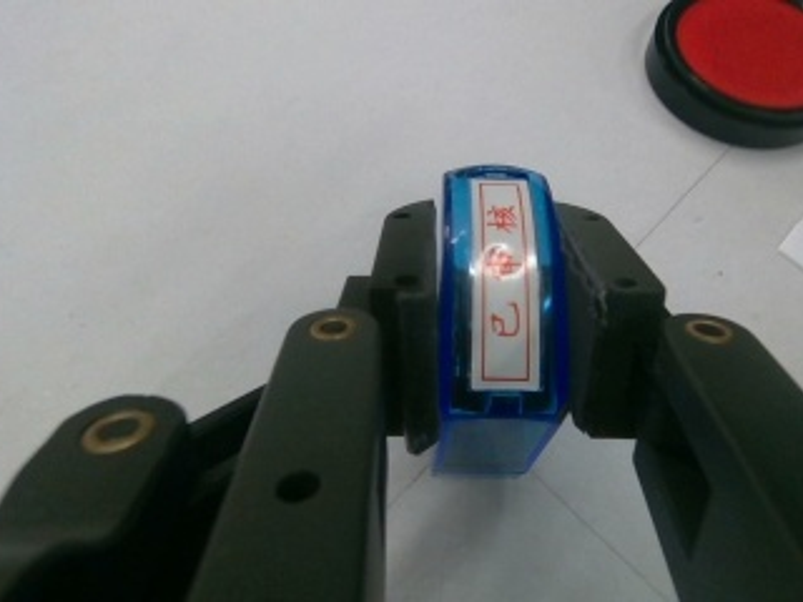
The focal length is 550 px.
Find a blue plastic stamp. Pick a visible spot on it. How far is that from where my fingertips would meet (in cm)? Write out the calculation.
Where the fingertips would meet: at (478, 277), depth ~ 10.8 cm
Blue plastic stamp: at (503, 332), depth ~ 8.4 cm
Ahead = object depth - fingertip depth = 8.4 - 10.8 = -2.4 cm
Right of the fingertips ~ 0.3 cm
Down from the fingertips ~ 0.9 cm
Straight-line distance = sqrt(ahead**2 + right**2 + down**2) = sqrt((-2.4)**2 + 0.3**2 + 0.9**2) = 2.6 cm
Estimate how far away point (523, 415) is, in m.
0.087
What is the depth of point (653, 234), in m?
0.167
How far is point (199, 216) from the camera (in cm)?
16.5
